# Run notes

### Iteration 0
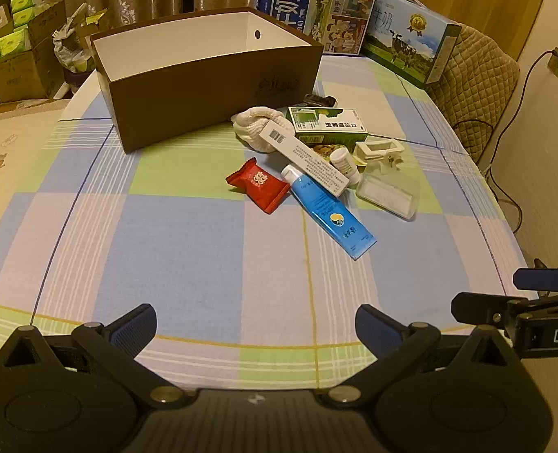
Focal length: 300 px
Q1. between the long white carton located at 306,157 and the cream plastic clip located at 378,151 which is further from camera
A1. the cream plastic clip

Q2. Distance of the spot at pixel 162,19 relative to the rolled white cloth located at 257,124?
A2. 33.0 centimetres

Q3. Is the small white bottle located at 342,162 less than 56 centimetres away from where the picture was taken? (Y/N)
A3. Y


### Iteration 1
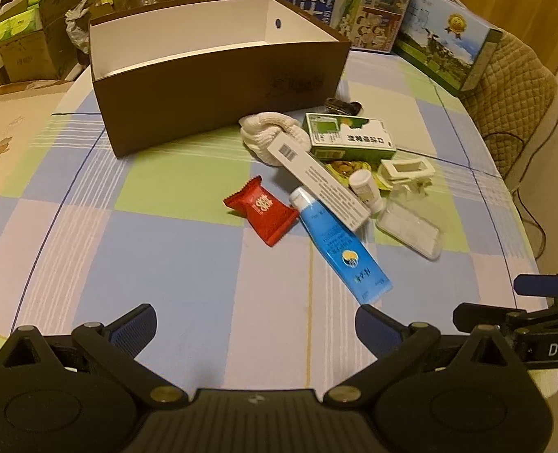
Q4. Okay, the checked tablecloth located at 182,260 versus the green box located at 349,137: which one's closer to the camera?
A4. the checked tablecloth

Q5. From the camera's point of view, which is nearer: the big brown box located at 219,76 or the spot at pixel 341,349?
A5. the spot at pixel 341,349


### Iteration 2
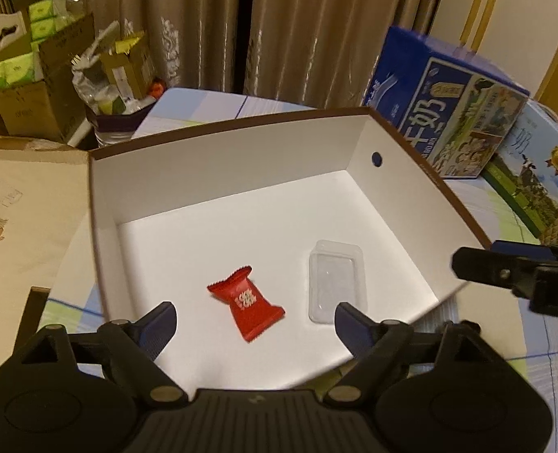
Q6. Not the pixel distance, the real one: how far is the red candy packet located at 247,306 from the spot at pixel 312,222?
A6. 15.3 centimetres

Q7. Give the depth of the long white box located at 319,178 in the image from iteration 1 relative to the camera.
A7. 30.6 centimetres

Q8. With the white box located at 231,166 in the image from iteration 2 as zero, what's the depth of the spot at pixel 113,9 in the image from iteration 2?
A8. 72.4 centimetres

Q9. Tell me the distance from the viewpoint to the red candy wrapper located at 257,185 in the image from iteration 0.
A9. 36.1 centimetres

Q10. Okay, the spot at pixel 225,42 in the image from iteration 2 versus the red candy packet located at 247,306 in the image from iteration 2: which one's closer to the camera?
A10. the red candy packet located at 247,306 in the image from iteration 2

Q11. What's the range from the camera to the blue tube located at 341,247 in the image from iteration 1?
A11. 31.0 centimetres

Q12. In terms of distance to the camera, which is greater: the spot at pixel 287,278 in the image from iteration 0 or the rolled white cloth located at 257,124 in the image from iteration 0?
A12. the rolled white cloth located at 257,124 in the image from iteration 0

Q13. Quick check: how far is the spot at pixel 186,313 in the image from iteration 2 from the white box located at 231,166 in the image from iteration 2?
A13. 17.2 centimetres

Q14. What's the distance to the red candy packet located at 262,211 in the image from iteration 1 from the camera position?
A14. 30.6 centimetres

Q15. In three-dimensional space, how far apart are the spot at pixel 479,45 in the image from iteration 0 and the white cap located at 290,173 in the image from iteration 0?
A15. 87.5 centimetres

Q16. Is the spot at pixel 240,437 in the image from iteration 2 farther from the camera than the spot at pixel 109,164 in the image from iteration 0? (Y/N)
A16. N

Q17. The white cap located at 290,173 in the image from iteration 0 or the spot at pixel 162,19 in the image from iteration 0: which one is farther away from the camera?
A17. the spot at pixel 162,19 in the image from iteration 0

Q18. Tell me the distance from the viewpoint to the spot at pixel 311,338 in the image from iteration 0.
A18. 27.9 centimetres

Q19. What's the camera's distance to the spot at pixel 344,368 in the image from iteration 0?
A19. 26.5 centimetres

